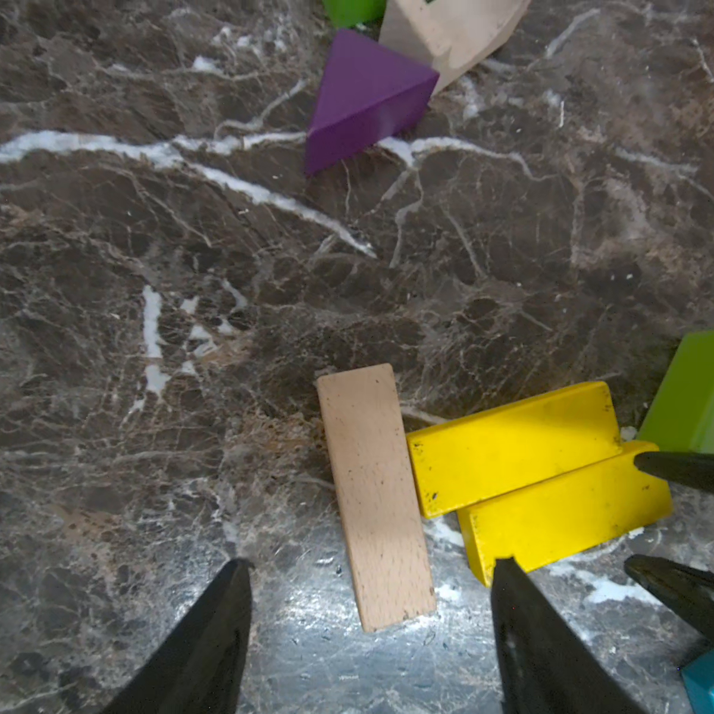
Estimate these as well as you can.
For the beige plank, the width is 2.9 cm.
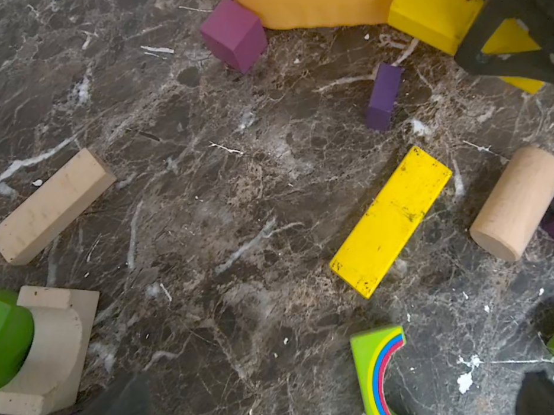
For the yellow bar at x=367, y=253, the width is 3.0 cm.
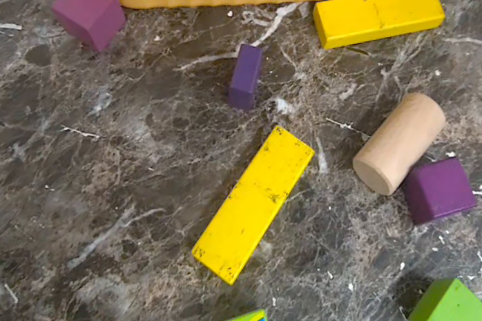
For the beige wooden cylinder, the width is 3.0 cm.
